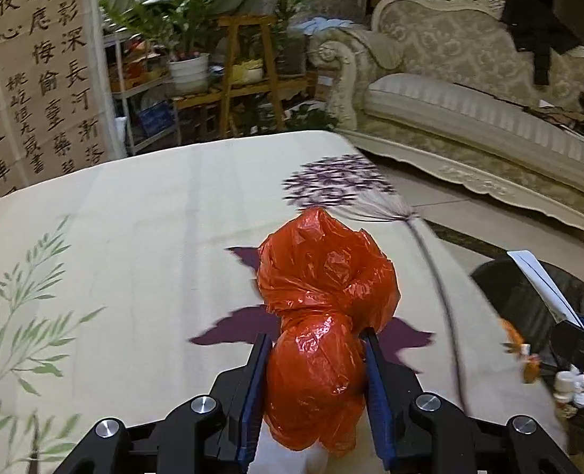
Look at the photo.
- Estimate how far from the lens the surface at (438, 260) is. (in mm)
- about 222 mm
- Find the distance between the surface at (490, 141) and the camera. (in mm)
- about 1200 mm
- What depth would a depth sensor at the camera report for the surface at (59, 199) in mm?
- about 303 mm
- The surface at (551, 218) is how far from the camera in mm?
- about 1338 mm
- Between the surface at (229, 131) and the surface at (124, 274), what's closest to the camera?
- the surface at (124, 274)
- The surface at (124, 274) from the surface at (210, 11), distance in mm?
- about 1372 mm
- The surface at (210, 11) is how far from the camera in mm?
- about 1128 mm
